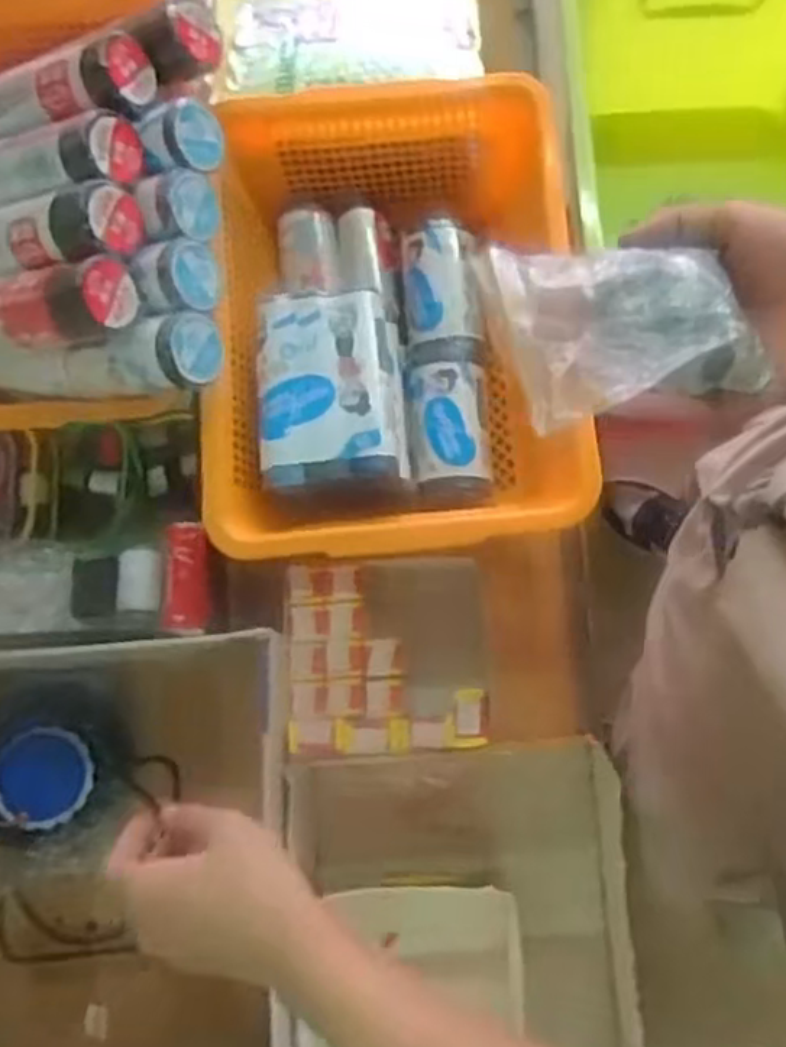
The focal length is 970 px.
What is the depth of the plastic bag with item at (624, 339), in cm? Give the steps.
Edge pixels: (494, 339), (758, 339)
True span ≈ 12.6 cm
Apparent span = 758 - 494 = 264 px
Distance = focal length · true span / apparent span = 970 · 12.6 / 264 = 46.3 cm
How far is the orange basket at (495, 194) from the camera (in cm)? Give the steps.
Edge pixels: (391, 83), (391, 557)
True span ≈ 37.6 cm
Apparent span = 557 - 83 = 474 px
Distance = focal length · true span / apparent span = 970 · 37.6 / 474 = 76.9 cm
